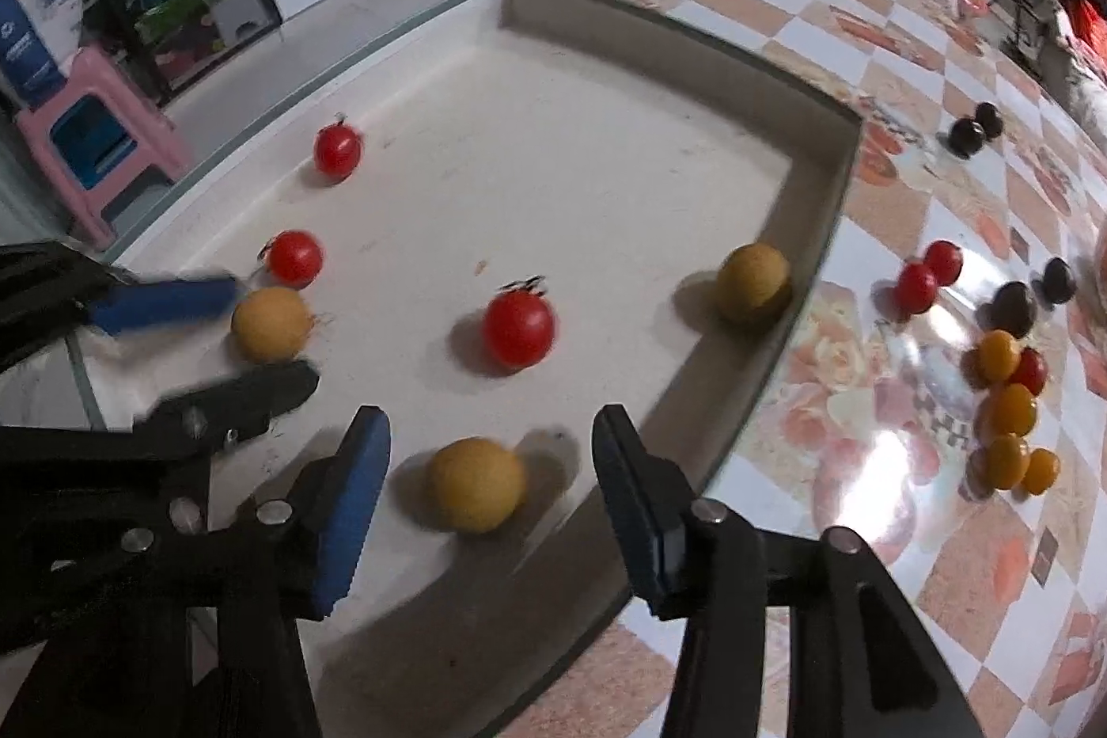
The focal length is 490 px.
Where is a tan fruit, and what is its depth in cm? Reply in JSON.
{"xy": [477, 483], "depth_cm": 11.0}
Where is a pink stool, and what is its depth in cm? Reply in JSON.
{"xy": [98, 144], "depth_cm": 98.5}
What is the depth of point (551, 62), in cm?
23.3
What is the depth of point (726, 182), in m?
0.182
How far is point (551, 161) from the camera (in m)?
0.194
